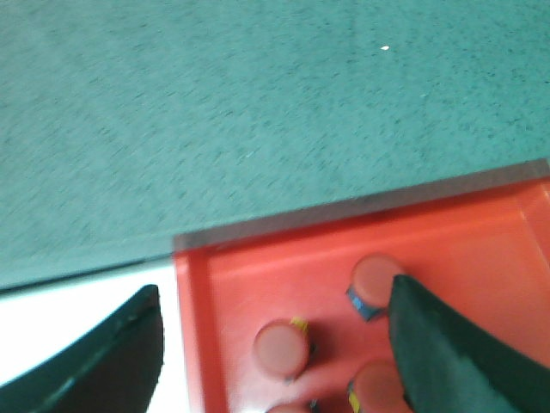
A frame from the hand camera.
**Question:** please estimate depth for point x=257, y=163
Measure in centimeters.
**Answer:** Point x=257, y=163 sits about 32 centimeters away.

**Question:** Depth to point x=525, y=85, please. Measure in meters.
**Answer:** About 0.32 meters.

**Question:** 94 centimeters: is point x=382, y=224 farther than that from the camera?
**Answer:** no

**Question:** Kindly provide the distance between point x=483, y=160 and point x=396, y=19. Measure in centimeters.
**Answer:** Straight line: 14 centimeters.

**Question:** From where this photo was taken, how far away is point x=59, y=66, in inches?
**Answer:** I'd say 15 inches.

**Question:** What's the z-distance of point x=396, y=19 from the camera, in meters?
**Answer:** Estimated at 0.36 meters.

